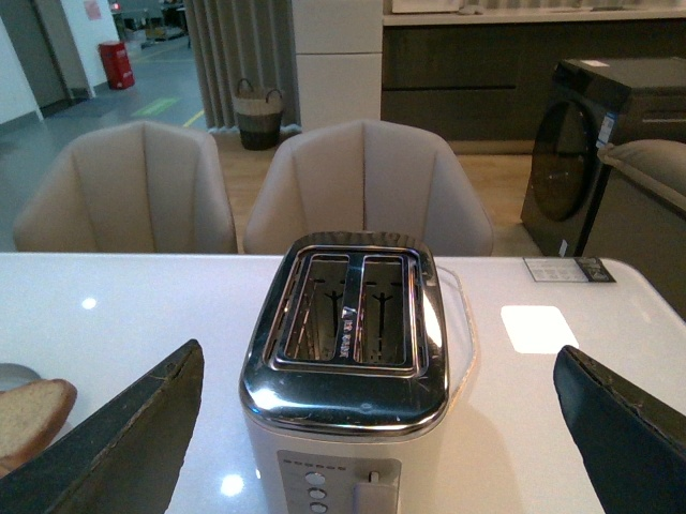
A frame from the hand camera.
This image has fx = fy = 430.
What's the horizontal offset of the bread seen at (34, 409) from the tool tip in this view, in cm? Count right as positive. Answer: -30.1
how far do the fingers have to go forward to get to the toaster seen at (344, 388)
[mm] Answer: 131
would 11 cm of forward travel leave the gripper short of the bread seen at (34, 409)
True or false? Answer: True.
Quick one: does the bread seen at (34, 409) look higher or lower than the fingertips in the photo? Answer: Lower.
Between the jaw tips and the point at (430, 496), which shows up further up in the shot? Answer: The jaw tips.
